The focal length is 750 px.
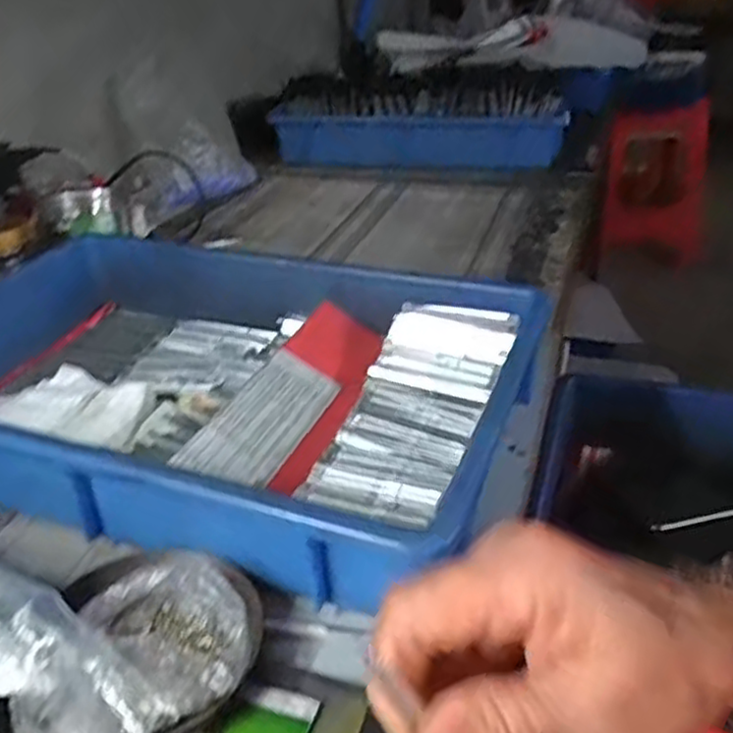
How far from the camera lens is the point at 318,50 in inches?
66.50

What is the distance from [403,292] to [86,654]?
1.166 ft

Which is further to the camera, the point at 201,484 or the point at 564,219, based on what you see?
the point at 564,219

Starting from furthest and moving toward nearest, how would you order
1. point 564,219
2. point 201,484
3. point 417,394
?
point 564,219
point 417,394
point 201,484

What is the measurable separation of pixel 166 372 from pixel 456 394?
246mm

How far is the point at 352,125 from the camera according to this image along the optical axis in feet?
3.81

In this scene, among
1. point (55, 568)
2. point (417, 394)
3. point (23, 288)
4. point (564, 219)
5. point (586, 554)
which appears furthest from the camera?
point (564, 219)

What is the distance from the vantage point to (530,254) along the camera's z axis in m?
0.83

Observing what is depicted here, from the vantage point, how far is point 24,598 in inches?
13.48

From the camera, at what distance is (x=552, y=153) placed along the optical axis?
1159mm

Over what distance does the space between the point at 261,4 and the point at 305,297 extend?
114.5 centimetres

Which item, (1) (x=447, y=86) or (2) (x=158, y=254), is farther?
(1) (x=447, y=86)

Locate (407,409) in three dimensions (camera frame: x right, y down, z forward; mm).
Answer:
(28, 29, 512)

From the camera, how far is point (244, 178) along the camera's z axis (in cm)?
106.7

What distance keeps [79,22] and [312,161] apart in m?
0.37

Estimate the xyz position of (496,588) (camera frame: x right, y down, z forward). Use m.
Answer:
(0.036, 0.062, 0.209)

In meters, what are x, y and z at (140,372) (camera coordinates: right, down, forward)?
(-0.185, 0.005, 0.617)

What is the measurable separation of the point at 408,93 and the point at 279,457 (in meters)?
0.83

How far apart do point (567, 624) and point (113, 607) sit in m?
0.24

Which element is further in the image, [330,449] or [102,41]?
[102,41]

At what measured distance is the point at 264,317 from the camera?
2.159 feet

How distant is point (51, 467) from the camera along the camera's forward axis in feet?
1.37

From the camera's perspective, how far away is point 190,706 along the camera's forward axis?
32.9cm
